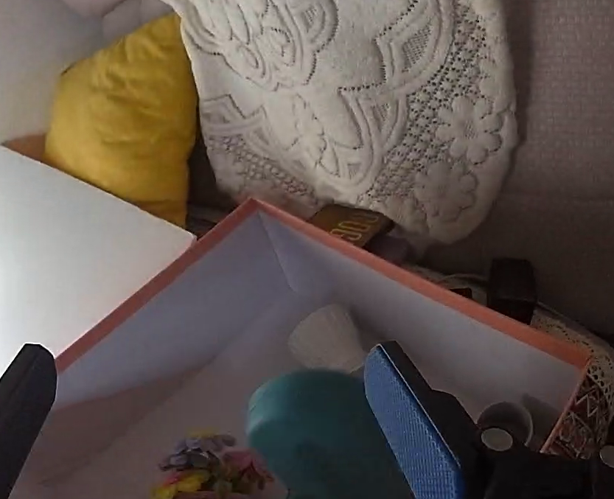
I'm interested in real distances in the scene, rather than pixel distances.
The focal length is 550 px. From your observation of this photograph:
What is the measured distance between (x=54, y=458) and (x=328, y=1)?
495mm

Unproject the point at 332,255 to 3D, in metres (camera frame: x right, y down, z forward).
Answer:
(0.021, 0.005, 0.402)

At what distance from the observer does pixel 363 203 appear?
0.537 m

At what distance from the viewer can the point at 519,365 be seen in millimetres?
285

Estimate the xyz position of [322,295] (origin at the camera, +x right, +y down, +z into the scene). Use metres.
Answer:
(0.015, 0.045, 0.466)

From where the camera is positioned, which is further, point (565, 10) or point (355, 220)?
point (355, 220)

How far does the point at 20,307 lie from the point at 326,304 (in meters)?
0.392

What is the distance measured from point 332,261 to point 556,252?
9.63 inches

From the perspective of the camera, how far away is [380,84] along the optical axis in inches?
16.73

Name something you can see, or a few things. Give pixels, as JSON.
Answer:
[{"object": "case", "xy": [324, 444]}]

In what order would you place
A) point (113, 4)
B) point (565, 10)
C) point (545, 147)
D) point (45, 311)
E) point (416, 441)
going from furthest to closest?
point (113, 4) → point (45, 311) → point (545, 147) → point (565, 10) → point (416, 441)

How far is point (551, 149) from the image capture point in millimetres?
393

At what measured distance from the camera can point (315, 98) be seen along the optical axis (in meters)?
0.478

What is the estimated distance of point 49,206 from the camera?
609mm

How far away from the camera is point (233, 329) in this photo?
19.01 inches

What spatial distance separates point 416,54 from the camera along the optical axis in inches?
15.36

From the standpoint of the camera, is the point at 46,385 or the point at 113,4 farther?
the point at 113,4

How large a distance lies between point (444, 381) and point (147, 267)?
345mm
